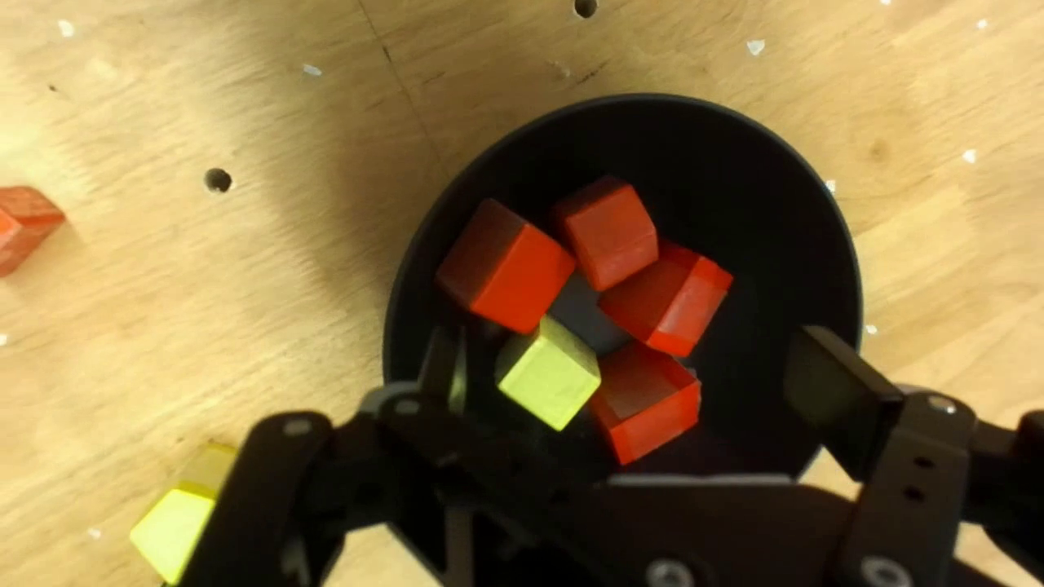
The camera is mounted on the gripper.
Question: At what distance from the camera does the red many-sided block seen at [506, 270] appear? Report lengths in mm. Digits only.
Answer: 212

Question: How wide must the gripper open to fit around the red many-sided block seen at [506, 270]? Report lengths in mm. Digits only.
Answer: 43

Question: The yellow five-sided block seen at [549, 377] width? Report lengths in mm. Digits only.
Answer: 40

